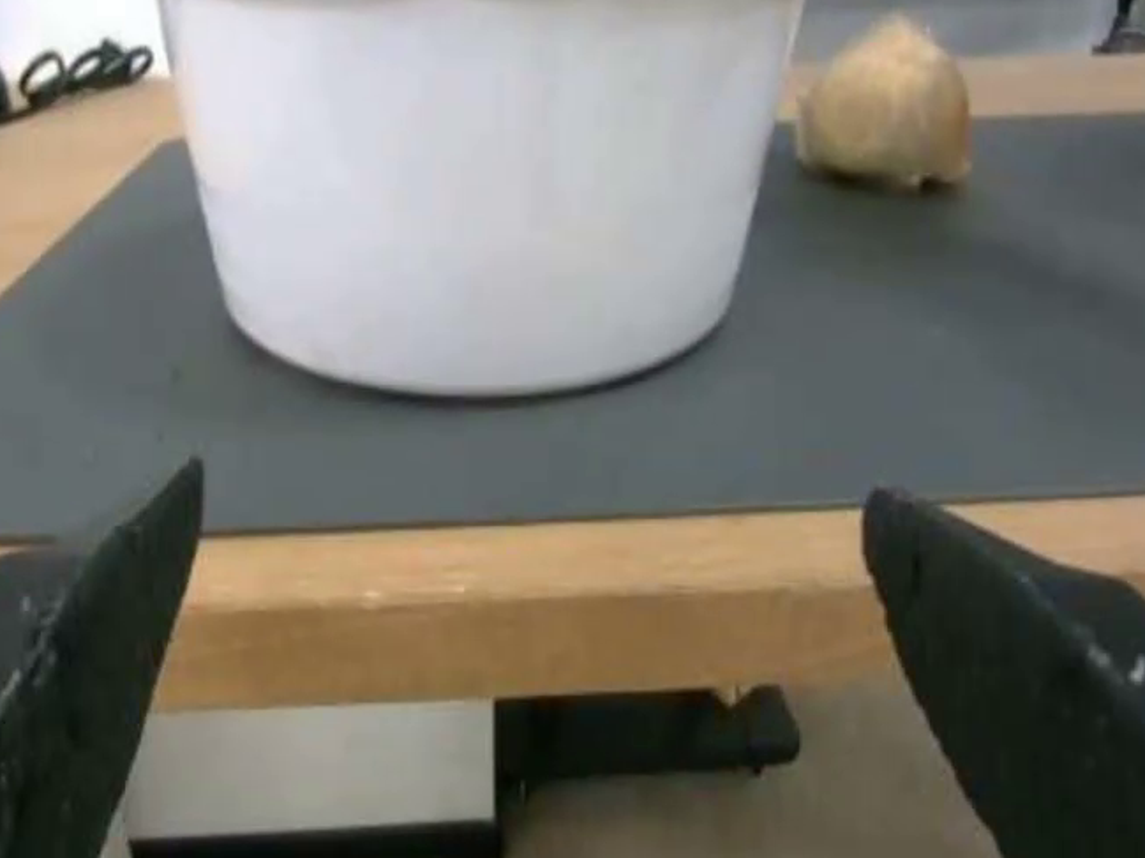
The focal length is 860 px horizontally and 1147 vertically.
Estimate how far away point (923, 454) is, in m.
0.231
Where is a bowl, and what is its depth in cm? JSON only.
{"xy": [473, 159], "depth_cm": 21.4}
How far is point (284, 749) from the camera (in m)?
1.048
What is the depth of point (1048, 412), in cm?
24.9
